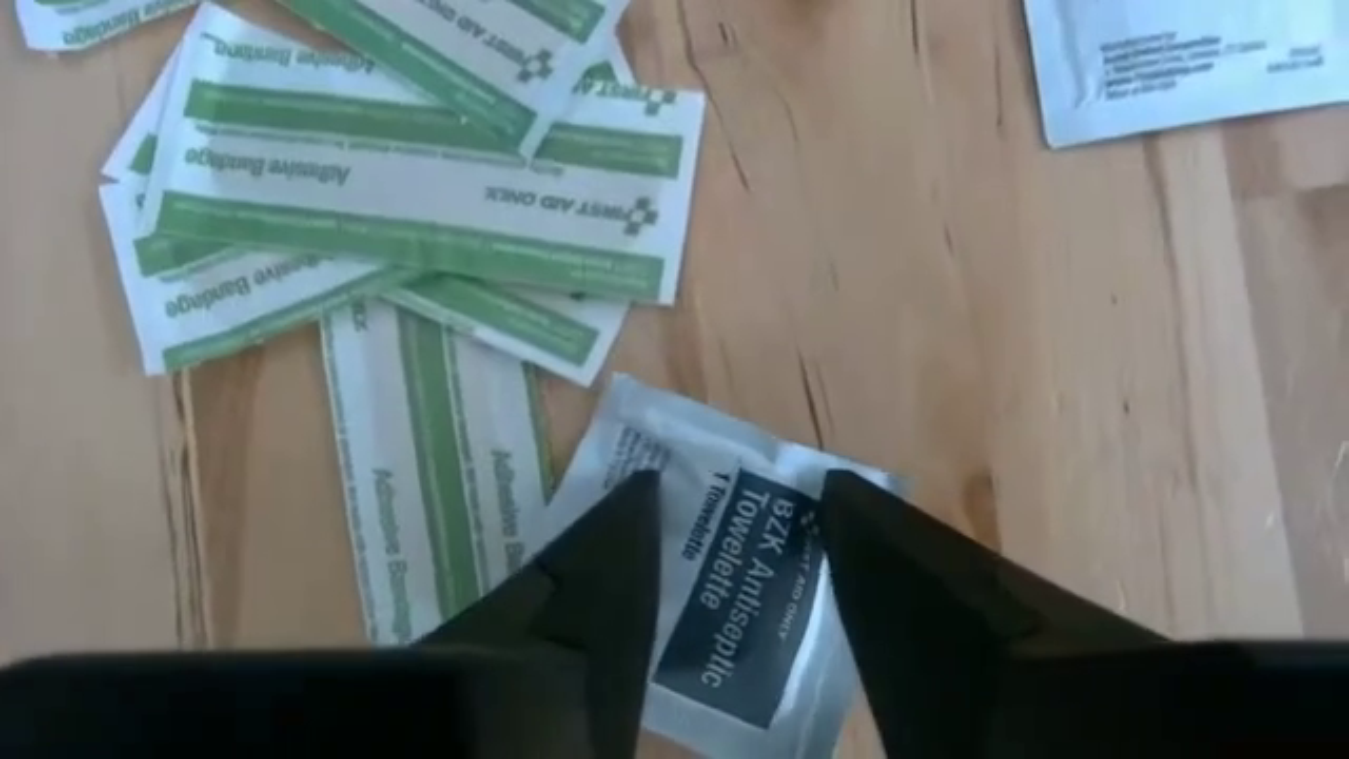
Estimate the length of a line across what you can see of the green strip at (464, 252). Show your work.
Actual size: about 7.7 cm
Endpoints: (162, 209), (660, 280)
Size in pixels = sqrt((660 - 162)^2 + (280 - 209)^2) = 503 px
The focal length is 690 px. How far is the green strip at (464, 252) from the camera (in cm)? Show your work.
Depth = focal length * actual size / size in pixels = 690 * 7.7 / 503 = 10.6 cm
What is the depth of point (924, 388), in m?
0.102
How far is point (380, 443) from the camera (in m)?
0.106
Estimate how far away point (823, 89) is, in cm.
10.2
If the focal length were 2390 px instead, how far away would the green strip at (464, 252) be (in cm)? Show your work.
Depth = focal length * actual size / size in pixels = 2390 * 7.7 / 503 = 36.6 cm
